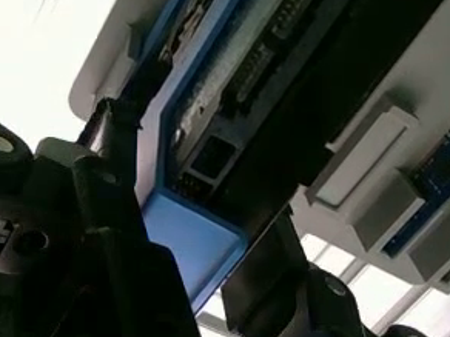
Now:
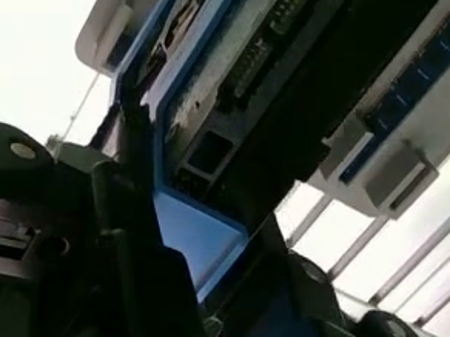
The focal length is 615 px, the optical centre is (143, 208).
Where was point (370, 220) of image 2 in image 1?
[412, 286]
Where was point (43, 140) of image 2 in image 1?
hidden
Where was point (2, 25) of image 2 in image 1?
out of view
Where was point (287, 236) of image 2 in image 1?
hidden
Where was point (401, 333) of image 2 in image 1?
on the gripper
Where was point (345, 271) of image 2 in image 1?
out of view
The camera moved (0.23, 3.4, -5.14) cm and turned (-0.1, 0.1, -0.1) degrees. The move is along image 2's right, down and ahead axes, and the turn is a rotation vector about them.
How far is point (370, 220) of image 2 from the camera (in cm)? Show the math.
Same point in image 1: (412, 286)
Lens distortion: small
Corrected for the turn = (412, 286) rotated by (0.1, -0.1, 0.1) degrees = (411, 285)
Parallax in y = 285 - 220 = 65 px
Pixels from centre = 285 - 208 = 77 px
Depth = (focal length × move down - pixels from centre × move ahead) / parallax = (615 × 3.4 - 77 × (-5.14)) / 65 = (2091 - (-395.78)) / 65 = 2486.78 / 65 = 38.3 cm
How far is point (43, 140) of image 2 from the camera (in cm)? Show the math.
Same point in image 1: hidden, so can't triangulate
Depth ≈ 35.1 cm
